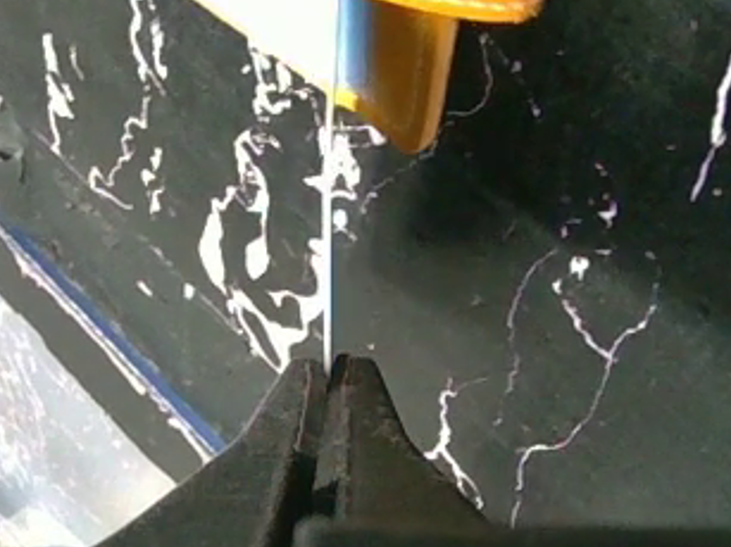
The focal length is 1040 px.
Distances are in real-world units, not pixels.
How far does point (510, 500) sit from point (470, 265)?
0.196ft

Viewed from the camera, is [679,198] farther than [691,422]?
No

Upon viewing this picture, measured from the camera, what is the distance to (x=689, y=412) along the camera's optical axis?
16.5 cm

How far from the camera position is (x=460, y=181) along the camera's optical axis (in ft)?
0.577

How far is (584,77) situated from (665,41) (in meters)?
0.015

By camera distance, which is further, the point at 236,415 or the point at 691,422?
the point at 236,415

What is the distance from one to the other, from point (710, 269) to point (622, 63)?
0.033 metres

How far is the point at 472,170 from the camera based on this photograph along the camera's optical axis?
172 millimetres

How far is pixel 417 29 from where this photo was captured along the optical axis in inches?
5.80

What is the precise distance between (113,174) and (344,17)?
0.139m

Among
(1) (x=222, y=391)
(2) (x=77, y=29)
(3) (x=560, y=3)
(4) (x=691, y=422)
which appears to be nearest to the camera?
(3) (x=560, y=3)

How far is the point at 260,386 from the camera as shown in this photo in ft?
0.925

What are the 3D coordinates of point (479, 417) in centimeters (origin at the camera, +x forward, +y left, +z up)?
(21.0, -2.3, -2.9)

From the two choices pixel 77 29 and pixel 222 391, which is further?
pixel 222 391

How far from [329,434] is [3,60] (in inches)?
8.58

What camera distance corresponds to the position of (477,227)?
180mm

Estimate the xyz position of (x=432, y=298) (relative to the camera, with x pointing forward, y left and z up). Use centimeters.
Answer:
(20.0, -1.3, -0.5)

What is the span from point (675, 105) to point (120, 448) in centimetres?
31.2

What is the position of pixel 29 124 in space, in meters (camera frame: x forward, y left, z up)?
(0.299, 0.097, 0.043)

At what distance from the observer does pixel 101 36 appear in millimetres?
241

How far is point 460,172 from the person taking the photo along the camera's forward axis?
17.5 cm

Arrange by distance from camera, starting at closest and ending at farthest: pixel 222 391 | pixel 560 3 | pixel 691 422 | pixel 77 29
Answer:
pixel 560 3 → pixel 691 422 → pixel 77 29 → pixel 222 391

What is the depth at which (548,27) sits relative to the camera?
0.145 metres
